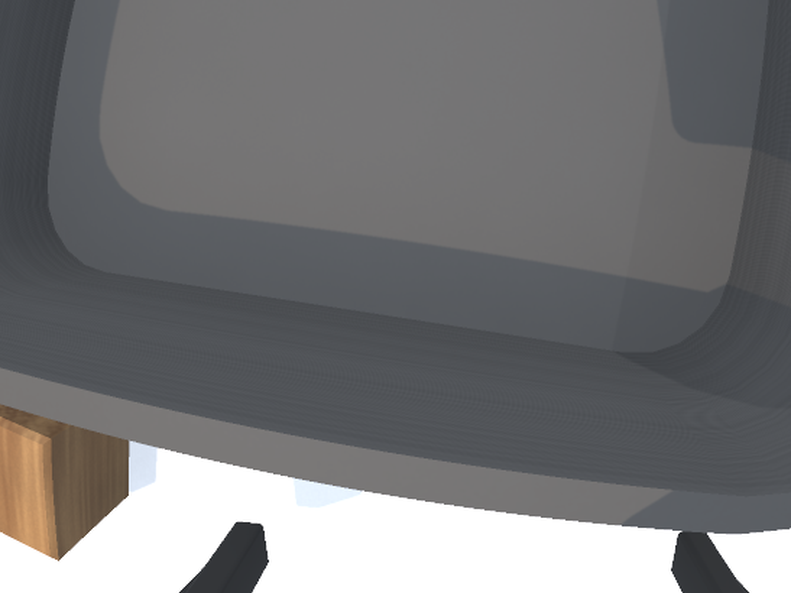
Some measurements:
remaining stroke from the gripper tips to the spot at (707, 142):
2 centimetres
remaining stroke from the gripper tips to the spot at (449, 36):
2 centimetres
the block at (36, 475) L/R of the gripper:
left
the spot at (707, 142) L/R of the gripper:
right
